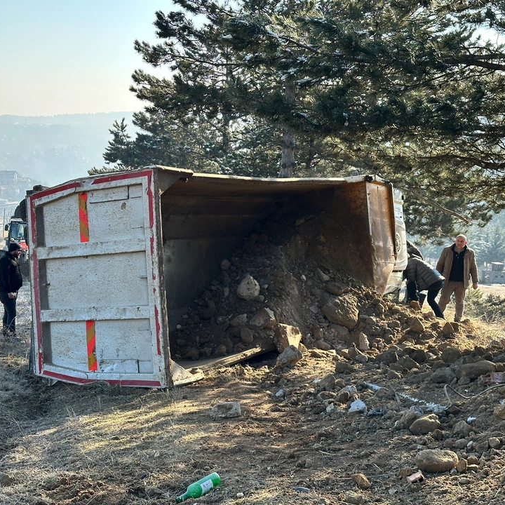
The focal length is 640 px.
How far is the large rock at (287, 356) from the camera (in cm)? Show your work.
Edges: (277, 367), (298, 348)
Actual size ≈ 28.7 cm
Size in the image = √((298 − 277)² + (367 − 348)²) = 28 px
Depth = focal length × actual size / size in the image = 640 × 28.7 / 28 = 656.0 cm
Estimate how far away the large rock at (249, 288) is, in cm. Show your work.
Edges: (248, 274), (248, 300)
Actual size ≈ 31.8 cm
Size in the image = 300 − 274 = 26 px
Depth = focal length × actual size / size in the image = 640 × 31.8 / 26 = 782.8 cm
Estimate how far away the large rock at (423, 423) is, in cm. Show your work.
Edges: (409, 430), (438, 420)
Actual size ≈ 20.4 cm
Size in the image = √((438 − 409)² + (430 − 420)²) = 31 px
Depth = focal length × actual size / size in the image = 640 × 20.4 / 31 = 421.2 cm
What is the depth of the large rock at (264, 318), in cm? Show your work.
Edges: (249, 322), (276, 322)
Actual size ≈ 30.8 cm
Size in the image = 276 − 249 = 27 px
Depth = focal length × actual size / size in the image = 640 × 30.8 / 27 = 730.1 cm
